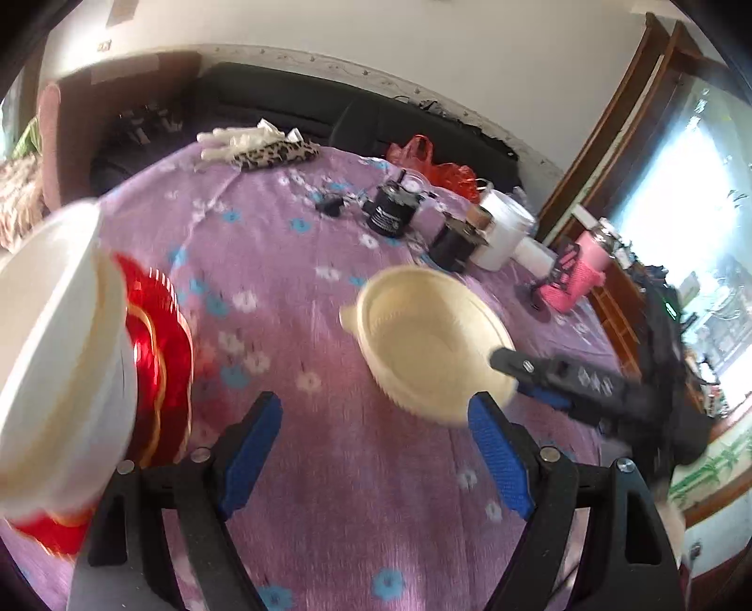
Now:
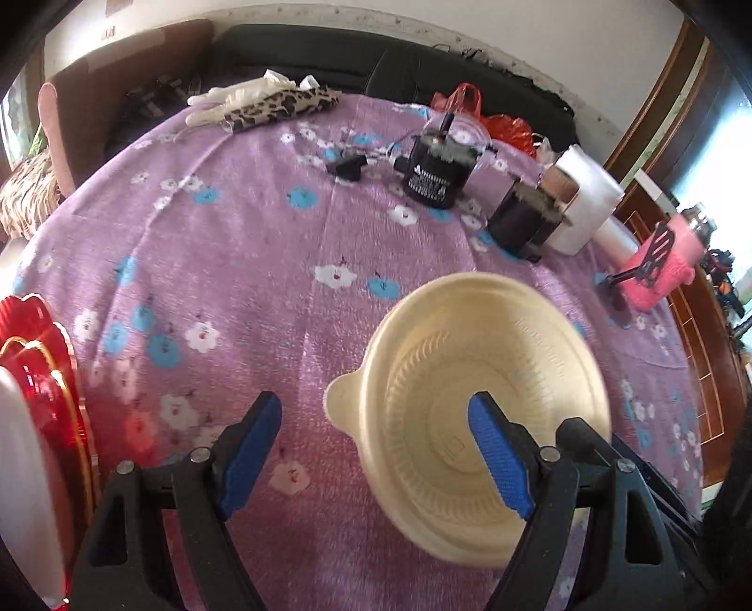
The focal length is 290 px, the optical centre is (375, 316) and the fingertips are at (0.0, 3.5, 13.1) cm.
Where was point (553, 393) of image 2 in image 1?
[478, 352]
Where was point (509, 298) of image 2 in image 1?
[441, 285]
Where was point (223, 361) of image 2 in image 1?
[261, 313]
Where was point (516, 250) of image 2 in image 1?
[448, 266]
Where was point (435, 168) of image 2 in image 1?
[391, 209]
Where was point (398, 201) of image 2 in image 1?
[365, 232]
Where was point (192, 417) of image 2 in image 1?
[240, 345]
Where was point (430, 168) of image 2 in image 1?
[387, 209]
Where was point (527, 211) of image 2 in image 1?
[455, 237]
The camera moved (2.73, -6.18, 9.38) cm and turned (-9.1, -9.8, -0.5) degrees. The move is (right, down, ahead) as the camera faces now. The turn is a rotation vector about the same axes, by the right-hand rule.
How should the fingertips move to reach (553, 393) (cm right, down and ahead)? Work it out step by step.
Match in image 1: (478, 352)
Lens distortion: too large to triangulate
Depth ≈ 15.2 cm
Right of the camera ≈ 11.1 cm
Down from the camera ≈ 4.8 cm
From the fingertips = (right, down, depth) − fingertips = (11.1, 4.8, 15.2) − (0.0, 3.5, 13.1) = (11.1, 1.3, 2.1) cm
Between the fingers? no
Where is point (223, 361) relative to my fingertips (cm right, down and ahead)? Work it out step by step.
Match in image 1: (261, 313)
Lens distortion: large, but it mostly cancels out here
With the camera's turn undone = (261, 313) rotated by (9.1, 9.8, 0.5) degrees = (314, 267)
Shift in y = 267 − 361 = -94 px
Pixels from centre = 267 − 316 = -49 px
Depth = (focal length × move down − pixels from centre × move ahead) ÷ shift = (290 × (-6.18) − (-49) × 9.38) ÷ (-94) = (-1792.2 − (-459.62)) ÷ (-94) = -1332.58 ÷ (-94) = 14.2 cm
Right of the camera ≈ -8.4 cm
Down from the camera ≈ 2.4 cm
From the fingertips = (right, down, depth) − fingertips = (-8.4, 2.4, 14.2) − (0.0, 3.5, 13.1) = (-8.4, -1.1, 1.1) cm
Between the fingers? no
